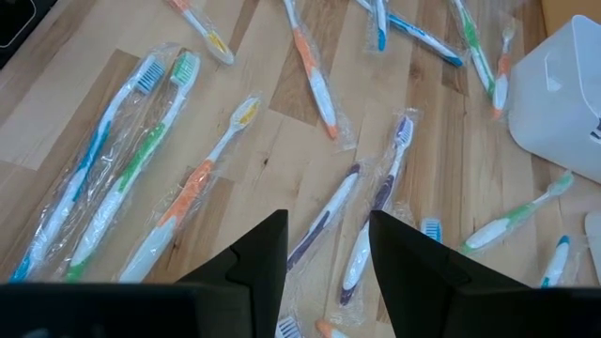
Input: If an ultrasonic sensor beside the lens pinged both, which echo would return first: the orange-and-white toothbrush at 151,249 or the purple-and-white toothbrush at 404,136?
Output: The orange-and-white toothbrush.
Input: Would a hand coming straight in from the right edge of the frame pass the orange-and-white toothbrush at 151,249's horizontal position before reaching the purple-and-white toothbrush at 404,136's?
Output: No.
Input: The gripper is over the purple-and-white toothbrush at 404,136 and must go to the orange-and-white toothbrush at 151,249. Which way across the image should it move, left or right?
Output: Left.
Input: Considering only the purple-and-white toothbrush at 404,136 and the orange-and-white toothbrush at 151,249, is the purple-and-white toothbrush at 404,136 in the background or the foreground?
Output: The background.
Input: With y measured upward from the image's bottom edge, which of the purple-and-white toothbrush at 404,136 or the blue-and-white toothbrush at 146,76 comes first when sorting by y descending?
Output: The blue-and-white toothbrush.
